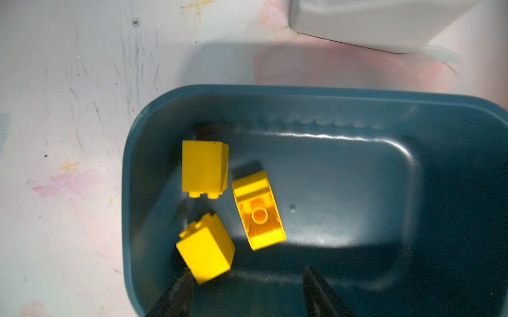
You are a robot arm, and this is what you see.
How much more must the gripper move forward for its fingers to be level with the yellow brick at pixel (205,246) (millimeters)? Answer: Estimated 46 millimeters.
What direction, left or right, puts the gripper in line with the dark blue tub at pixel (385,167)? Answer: Right, as far as I can tell.
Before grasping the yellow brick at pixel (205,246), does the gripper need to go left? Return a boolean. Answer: True
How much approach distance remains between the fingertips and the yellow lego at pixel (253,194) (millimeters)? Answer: 66 millimeters ahead.
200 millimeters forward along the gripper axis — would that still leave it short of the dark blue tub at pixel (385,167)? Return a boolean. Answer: False
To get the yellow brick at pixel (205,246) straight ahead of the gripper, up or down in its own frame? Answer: Move the gripper down.
